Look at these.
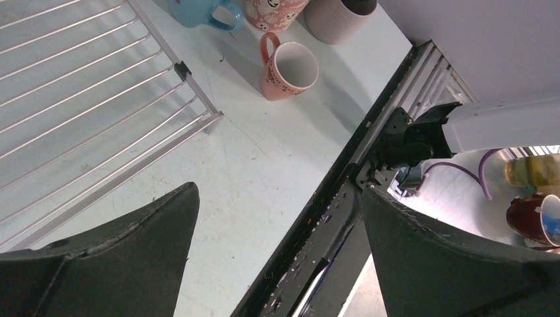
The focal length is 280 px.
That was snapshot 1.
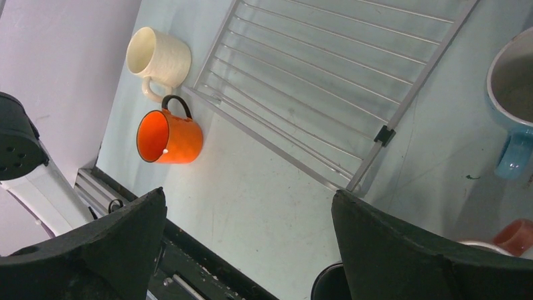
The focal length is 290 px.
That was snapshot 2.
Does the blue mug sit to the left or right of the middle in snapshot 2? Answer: Right
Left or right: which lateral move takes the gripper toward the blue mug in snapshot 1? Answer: Left
